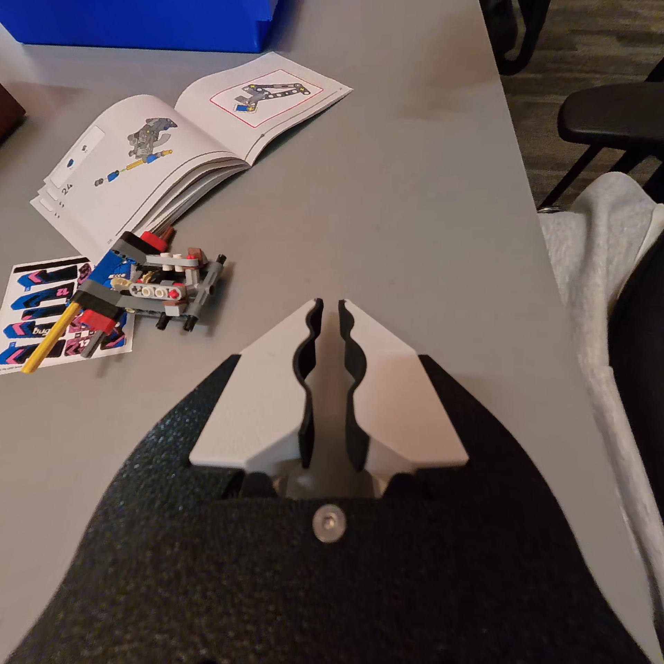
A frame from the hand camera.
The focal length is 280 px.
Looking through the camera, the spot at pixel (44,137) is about 24 cm away.
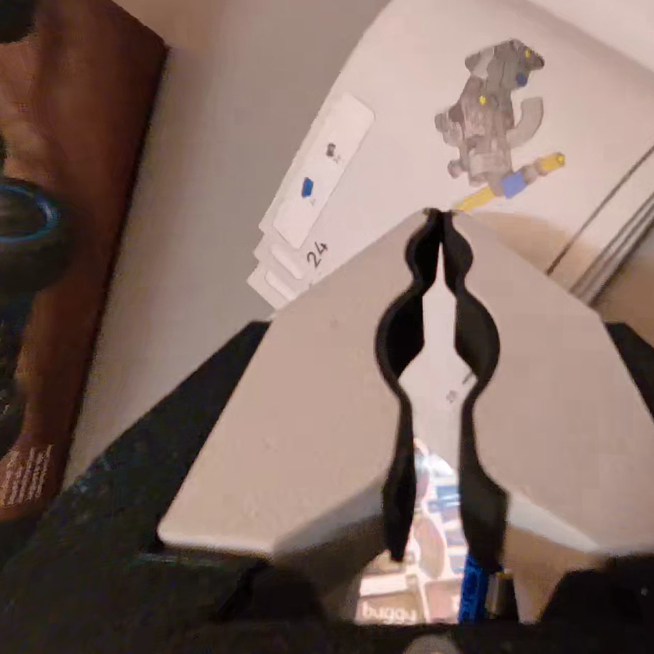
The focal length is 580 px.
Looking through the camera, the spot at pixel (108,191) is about 24 cm away.
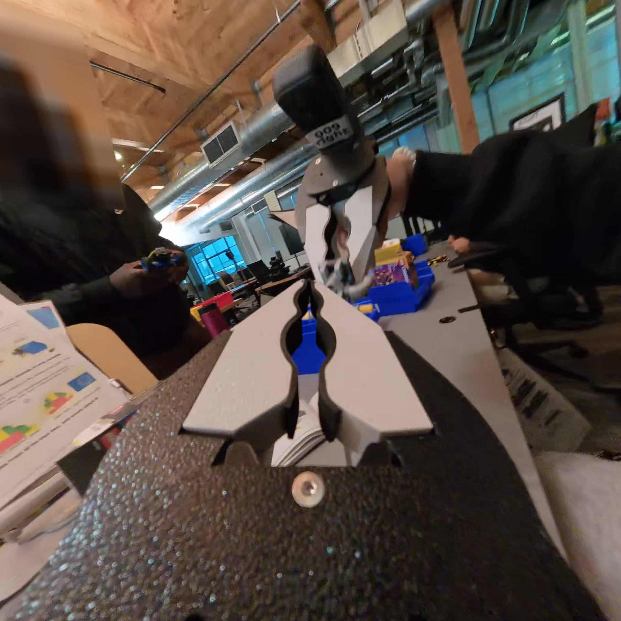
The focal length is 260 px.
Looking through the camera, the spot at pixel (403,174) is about 27 cm away.
